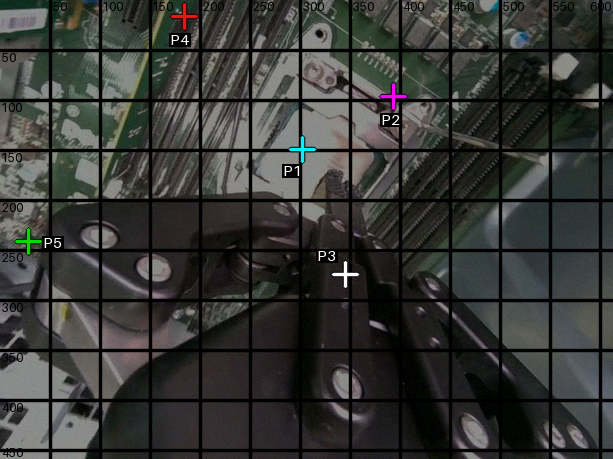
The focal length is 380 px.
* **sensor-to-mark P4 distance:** 0.14 meters.
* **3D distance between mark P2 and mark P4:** 0.09 meters.
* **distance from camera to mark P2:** 0.17 meters.
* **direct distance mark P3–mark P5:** 0.21 meters.
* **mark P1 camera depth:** 0.18 meters.
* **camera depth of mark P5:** 0.22 meters.
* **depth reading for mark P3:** 0.09 meters.
